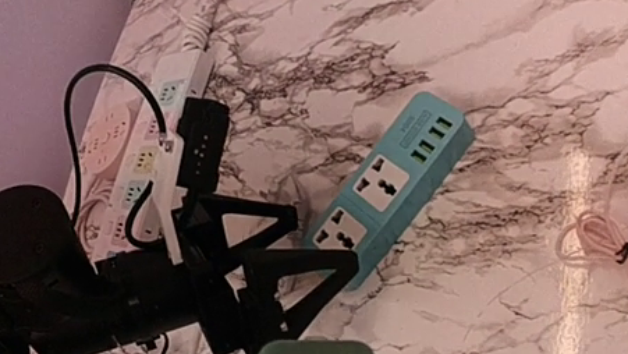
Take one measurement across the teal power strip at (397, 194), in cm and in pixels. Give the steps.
Actual size ≈ 5.4 cm
Endpoints: (361, 166), (418, 211)
Size in the image = √((418 - 361)² + (211 - 166)²) = 73 px
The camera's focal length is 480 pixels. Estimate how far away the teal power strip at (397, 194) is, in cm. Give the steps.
Distance = focal length × actual size / size in the image = 480 × 5.4 / 73 = 35.5 cm
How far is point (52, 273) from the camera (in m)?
0.203
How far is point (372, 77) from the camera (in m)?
0.422
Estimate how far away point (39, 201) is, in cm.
21.4
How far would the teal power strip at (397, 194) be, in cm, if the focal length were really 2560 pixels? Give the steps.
Distance = focal length × actual size / size in the image = 2560 × 5.4 / 73 = 189.4 cm
